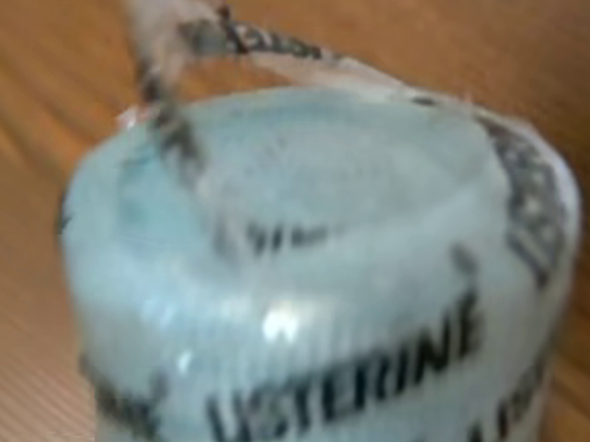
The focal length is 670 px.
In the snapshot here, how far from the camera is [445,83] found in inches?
10.14

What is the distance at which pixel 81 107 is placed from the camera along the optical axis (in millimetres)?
266

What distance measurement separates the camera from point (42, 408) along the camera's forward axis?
23.4 centimetres

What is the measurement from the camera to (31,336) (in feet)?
0.79

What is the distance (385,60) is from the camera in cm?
26.2

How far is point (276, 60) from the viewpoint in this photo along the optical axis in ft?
0.86

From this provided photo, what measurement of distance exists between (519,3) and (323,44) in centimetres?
7.7

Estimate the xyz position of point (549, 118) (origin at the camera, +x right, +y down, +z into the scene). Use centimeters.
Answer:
(9.4, -3.8, 25.0)

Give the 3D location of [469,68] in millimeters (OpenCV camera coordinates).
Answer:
(66, -57, 258)

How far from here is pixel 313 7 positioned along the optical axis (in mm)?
271

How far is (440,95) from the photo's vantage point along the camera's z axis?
0.26 m

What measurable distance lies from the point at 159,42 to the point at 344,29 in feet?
0.24

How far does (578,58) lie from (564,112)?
23 millimetres

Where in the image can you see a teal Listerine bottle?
(313, 358)
